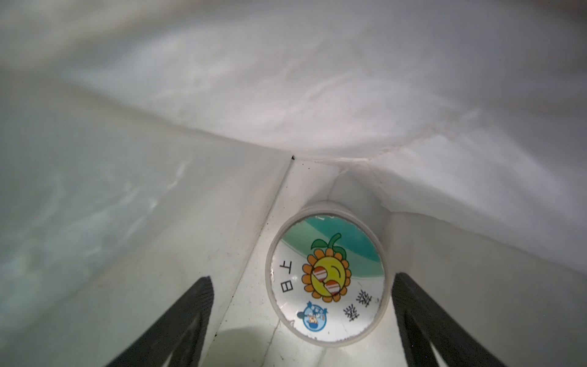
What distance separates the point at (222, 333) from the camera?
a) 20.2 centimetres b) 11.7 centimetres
a
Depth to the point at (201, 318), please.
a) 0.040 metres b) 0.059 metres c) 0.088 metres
c
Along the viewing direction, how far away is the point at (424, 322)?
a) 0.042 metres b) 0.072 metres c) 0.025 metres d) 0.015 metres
b
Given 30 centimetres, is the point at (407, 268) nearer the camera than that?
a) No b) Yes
b
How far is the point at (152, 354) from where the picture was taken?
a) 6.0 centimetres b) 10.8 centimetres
a
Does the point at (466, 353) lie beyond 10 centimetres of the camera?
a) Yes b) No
b
